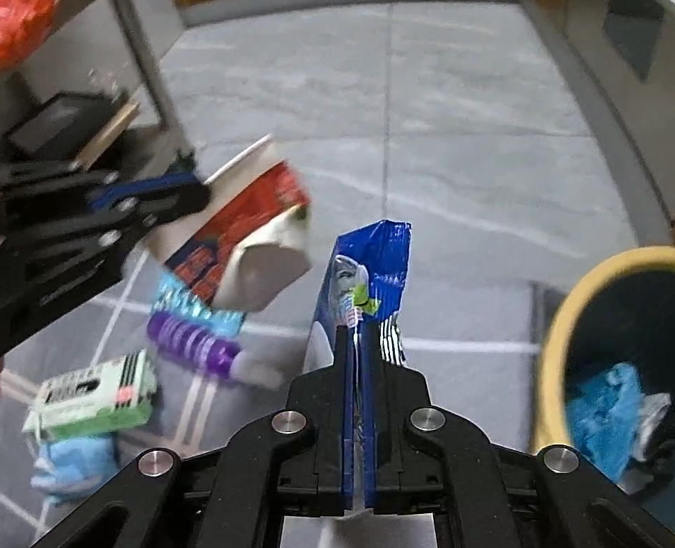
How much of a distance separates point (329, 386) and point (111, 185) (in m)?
0.155

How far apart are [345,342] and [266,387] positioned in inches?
9.15

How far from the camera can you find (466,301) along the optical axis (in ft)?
1.123

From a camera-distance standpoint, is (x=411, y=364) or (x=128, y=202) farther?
(x=411, y=364)

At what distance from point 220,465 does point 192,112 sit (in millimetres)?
1081

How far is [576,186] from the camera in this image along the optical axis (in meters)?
0.685

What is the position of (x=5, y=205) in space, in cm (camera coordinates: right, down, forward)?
(-15.5, -2.7, 15.3)

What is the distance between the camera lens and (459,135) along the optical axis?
80.0cm

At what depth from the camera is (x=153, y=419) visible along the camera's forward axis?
324mm

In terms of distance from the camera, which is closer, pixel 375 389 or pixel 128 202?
pixel 375 389

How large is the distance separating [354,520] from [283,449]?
233 millimetres

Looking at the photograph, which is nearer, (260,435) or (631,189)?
(260,435)

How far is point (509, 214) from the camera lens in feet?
2.210

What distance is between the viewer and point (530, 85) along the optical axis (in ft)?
2.858

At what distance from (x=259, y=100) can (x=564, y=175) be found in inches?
28.19

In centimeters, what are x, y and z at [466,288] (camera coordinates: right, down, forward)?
(10.8, 1.3, 34.9)

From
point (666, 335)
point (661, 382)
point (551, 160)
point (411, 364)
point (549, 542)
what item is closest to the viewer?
point (549, 542)

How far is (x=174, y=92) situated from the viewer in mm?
1076

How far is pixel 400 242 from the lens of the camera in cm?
15.4

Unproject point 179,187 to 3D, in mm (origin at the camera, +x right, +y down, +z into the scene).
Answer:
(-77, -40, 194)

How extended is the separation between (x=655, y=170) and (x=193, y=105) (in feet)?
3.420

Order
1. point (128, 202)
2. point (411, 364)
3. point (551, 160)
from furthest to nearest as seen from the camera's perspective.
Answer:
point (551, 160)
point (411, 364)
point (128, 202)

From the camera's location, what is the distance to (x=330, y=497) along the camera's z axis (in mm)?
70
